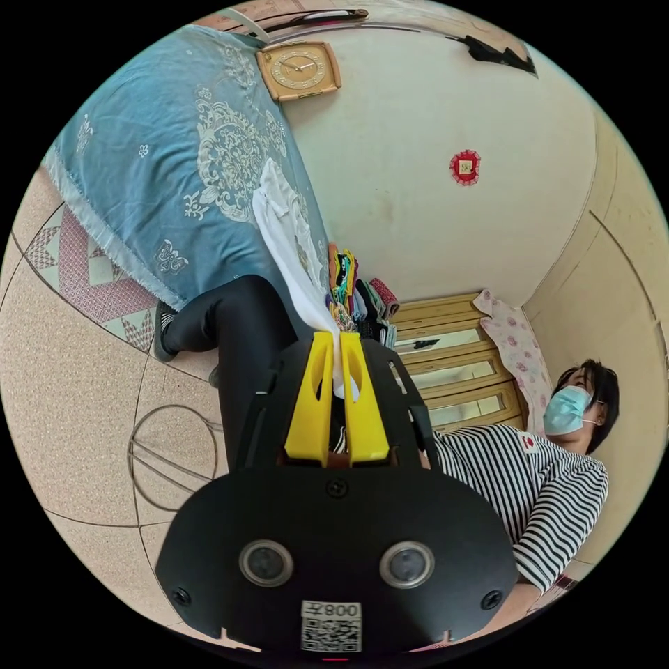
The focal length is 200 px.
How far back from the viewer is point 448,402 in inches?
85.92

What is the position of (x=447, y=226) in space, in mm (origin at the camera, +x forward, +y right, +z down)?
(1709, 1204, -1232)

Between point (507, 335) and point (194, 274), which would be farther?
point (507, 335)

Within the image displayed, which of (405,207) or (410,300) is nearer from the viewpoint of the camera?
(405,207)

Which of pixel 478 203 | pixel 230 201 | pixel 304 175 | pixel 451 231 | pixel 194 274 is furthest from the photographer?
pixel 451 231

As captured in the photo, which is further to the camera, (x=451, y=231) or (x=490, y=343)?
(x=490, y=343)

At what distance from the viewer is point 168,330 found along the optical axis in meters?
0.632

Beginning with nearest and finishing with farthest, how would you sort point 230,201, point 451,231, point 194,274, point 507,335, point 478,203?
point 230,201, point 194,274, point 478,203, point 451,231, point 507,335

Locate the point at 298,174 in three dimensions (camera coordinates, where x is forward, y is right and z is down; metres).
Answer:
(1.020, -0.254, -1.114)

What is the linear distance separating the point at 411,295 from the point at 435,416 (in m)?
1.745

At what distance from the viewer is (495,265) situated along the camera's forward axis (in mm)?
2128

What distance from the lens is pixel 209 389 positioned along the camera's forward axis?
1035 millimetres

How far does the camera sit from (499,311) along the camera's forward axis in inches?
92.83

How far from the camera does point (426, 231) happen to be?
1.799 meters

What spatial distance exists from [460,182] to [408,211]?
2.040 feet

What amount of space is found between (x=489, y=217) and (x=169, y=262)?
2690 mm

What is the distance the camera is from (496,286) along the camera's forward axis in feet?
8.307

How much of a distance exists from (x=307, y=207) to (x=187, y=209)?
3.559 feet

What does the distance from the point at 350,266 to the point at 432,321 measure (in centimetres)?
164.3

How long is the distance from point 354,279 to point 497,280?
256.7 centimetres

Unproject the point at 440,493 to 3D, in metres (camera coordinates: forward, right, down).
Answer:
(0.044, 0.032, 0.047)

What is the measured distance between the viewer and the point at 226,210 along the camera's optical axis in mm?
370

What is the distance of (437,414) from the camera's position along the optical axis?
218.3 centimetres
